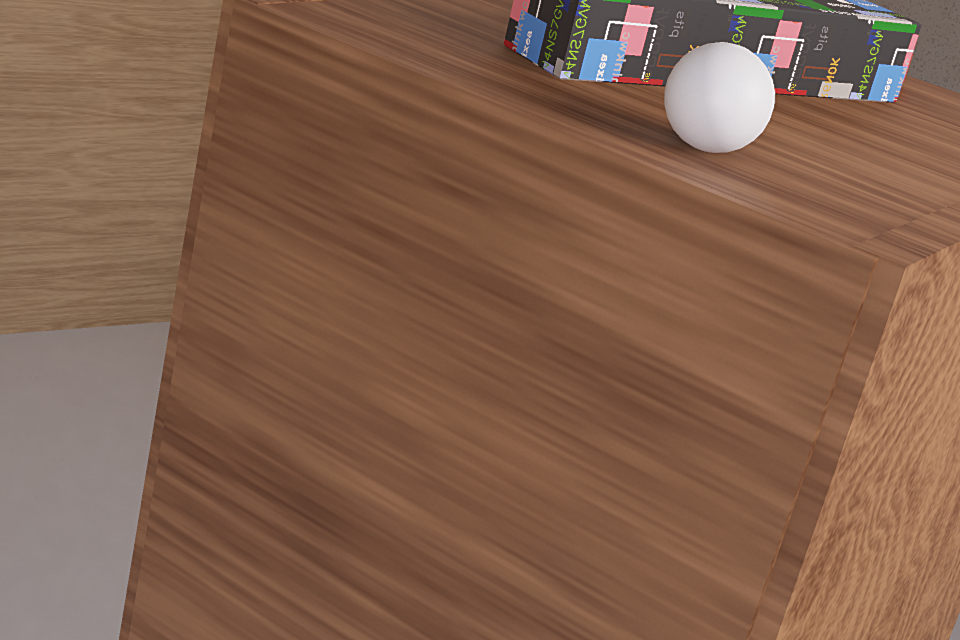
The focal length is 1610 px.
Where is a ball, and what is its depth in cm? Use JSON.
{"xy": [719, 97], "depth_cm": 54.9}
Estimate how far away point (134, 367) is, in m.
3.459
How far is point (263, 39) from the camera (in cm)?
62.3
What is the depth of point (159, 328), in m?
3.664
